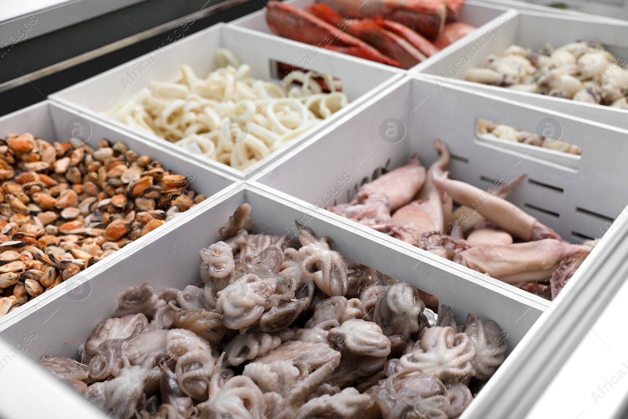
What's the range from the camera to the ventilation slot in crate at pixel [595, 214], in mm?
Depth: 741 mm.
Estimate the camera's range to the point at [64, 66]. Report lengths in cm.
It's roughly 82.8 cm from the lens.
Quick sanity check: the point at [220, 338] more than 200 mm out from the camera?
yes
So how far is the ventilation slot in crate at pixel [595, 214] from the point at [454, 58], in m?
It comes to 0.278 m.
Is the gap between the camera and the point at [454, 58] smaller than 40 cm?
no
